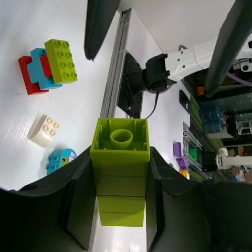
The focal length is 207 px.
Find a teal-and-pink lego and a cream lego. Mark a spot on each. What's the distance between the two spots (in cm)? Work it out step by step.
Teal-and-pink lego: pixel (60, 160), depth ≈ 36.1 cm
Cream lego: pixel (44, 131), depth ≈ 35.6 cm
Offset across the image ≈ 5.8 cm
Depth offset = 36.1 − 35.6 = 0.5 cm
Straight-line distance = √(offset across the image² + depth offset²) = √(5.8² + 0.5²) = 5.8 cm
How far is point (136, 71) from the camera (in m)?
0.601
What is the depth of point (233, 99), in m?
4.119
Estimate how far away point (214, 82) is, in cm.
11.6
